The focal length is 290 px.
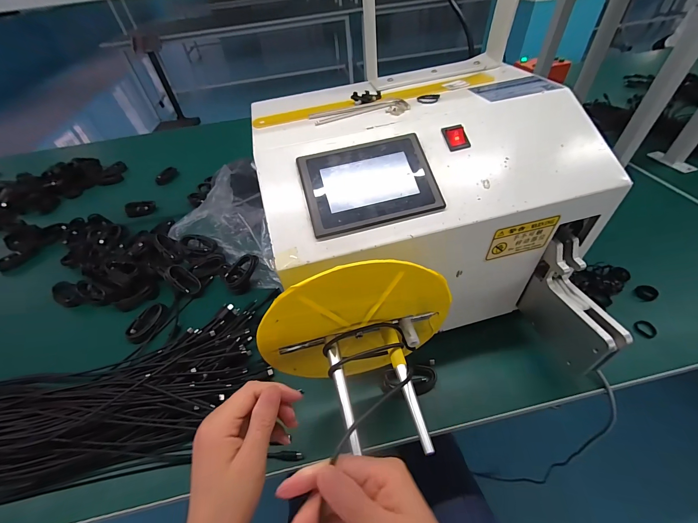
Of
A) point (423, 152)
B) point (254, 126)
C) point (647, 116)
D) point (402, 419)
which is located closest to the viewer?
point (423, 152)

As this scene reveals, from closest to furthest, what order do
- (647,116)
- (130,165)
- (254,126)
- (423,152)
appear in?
(423,152)
(254,126)
(647,116)
(130,165)

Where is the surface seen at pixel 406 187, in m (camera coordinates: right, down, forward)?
(0.061, -0.078, 0.313)

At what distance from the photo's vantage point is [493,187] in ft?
1.043

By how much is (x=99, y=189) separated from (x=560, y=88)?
1.097 meters

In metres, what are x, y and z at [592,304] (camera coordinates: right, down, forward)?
(0.293, 0.052, 0.354)

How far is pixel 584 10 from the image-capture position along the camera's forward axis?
3.165 feet

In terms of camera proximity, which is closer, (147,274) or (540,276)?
(540,276)

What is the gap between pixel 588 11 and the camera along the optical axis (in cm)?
95.7

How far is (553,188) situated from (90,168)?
1155 mm

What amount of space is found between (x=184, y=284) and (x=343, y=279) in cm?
43.3

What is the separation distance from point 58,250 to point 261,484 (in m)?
0.769

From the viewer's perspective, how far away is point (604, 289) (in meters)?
0.484

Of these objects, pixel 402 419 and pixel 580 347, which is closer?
pixel 580 347

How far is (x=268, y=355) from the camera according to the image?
0.997 ft

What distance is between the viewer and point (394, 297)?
11.13 inches

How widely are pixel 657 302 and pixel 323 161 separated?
567 millimetres

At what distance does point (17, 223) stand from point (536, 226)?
113.2 centimetres

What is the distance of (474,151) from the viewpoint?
0.334 meters

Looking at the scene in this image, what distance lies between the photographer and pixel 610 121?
847mm

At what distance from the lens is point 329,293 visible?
26.0 centimetres

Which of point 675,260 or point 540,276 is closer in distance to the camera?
point 540,276

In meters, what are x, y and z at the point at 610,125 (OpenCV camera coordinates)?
(0.751, -0.391, 0.844)
